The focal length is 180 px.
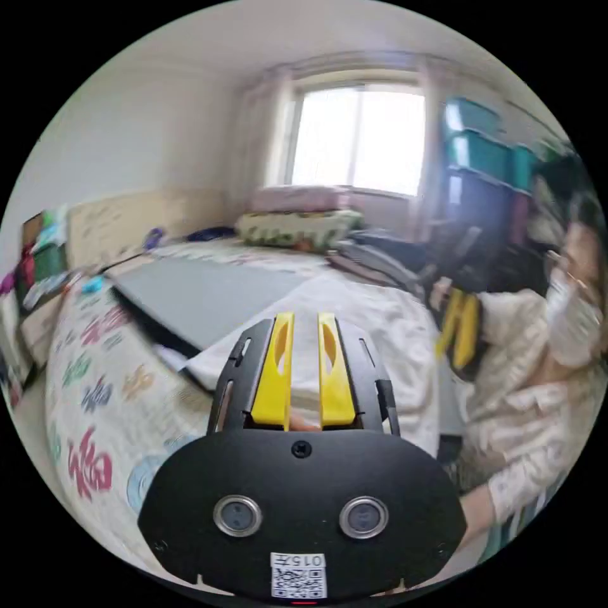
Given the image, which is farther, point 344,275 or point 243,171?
point 243,171

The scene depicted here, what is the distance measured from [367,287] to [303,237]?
100.6 cm

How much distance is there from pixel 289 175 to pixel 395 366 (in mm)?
3247

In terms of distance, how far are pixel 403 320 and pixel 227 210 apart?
3.58 metres

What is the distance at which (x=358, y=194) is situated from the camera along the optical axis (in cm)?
191.7

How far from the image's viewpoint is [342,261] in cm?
115.7

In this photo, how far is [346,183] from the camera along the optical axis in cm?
218.0

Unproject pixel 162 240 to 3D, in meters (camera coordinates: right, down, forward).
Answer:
(-2.076, -1.000, 1.946)

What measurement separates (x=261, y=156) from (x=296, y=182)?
28.39 inches

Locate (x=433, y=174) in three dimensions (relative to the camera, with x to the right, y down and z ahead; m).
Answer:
(1.350, -1.443, 1.255)

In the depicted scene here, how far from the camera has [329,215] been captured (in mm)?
1503

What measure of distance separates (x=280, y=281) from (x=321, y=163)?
258.4cm

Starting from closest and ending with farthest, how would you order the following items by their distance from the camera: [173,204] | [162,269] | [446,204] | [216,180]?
[162,269] < [446,204] < [173,204] < [216,180]

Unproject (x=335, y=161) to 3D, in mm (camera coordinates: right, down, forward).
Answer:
(433, -2237, 2094)

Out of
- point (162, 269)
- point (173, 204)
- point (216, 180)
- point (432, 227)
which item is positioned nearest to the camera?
point (162, 269)

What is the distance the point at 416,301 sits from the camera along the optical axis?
755mm

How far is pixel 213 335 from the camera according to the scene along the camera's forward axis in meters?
0.44

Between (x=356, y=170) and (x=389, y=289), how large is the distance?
2.26 meters

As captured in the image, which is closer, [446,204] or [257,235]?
[446,204]

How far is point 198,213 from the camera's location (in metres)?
2.45

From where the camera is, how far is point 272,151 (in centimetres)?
201.9

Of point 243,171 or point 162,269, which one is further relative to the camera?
point 243,171

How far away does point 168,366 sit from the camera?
0.33 meters
